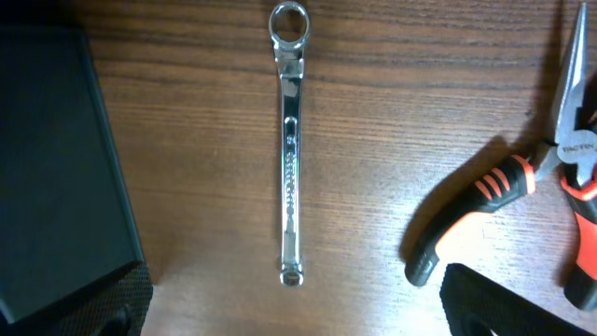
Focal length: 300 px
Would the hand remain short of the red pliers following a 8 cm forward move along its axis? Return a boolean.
False
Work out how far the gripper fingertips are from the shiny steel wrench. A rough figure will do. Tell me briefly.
Close to 9 cm.
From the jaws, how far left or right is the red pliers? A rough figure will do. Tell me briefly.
Around 12 cm to the right.
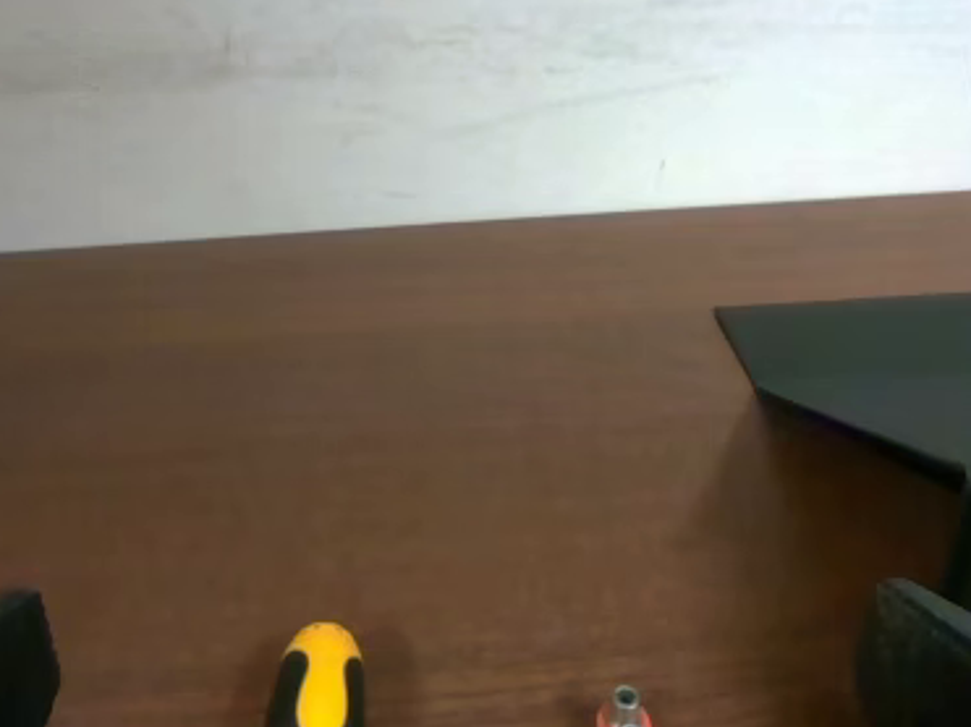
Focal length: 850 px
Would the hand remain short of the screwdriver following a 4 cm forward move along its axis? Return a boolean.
True
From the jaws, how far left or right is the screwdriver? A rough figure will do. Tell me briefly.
Around 4 cm to the left.
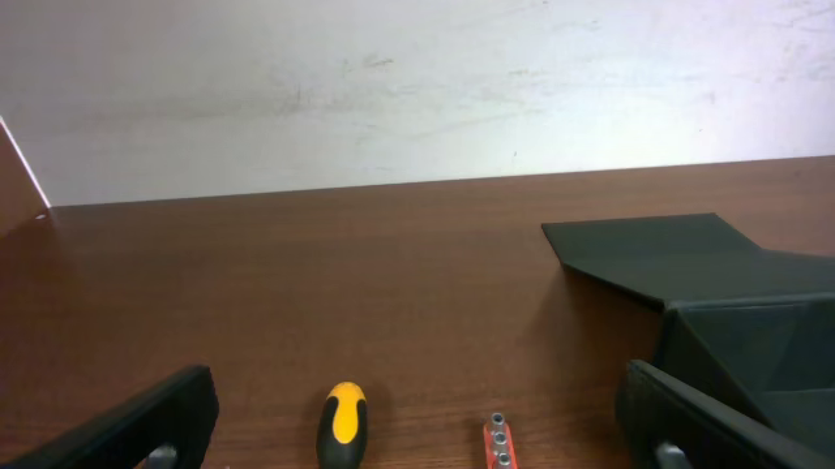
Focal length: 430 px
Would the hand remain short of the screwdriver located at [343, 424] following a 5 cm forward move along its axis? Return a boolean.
True
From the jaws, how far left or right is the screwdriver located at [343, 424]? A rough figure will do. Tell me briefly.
Around 4 cm to the left.
